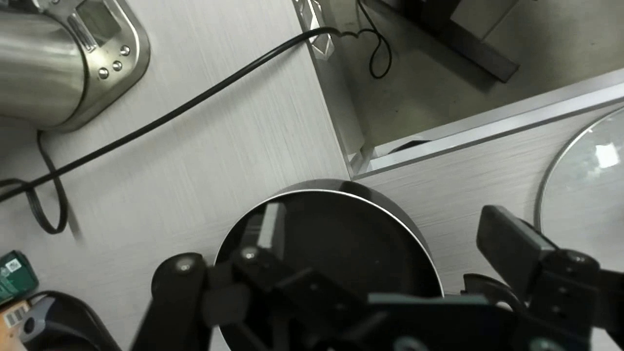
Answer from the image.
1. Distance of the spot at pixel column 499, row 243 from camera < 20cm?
Yep
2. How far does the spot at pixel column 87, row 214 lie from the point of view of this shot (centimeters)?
About 56cm.
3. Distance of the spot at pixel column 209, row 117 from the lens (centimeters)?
About 48cm from the camera.
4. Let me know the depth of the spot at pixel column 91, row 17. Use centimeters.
The camera is 46cm from the spot at pixel column 91, row 17.
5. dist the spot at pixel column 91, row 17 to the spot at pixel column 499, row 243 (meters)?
Close to 0.53m.
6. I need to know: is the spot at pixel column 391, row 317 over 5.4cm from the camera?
Yep
